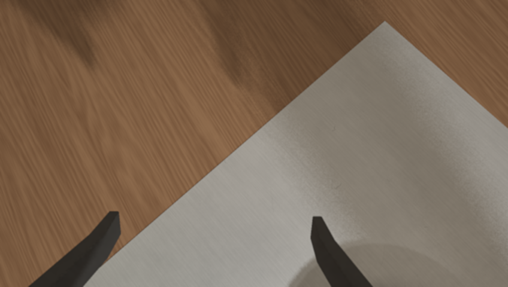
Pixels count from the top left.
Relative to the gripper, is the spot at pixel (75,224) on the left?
Yes.
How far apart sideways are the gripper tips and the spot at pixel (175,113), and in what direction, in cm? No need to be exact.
Left 4 centimetres.
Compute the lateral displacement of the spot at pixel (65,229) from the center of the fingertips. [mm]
Left 105 millimetres.
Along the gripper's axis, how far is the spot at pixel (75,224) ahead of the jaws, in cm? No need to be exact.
7 centimetres.
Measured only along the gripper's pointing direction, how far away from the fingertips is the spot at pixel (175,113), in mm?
111 millimetres.
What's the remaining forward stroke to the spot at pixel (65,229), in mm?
70 millimetres.
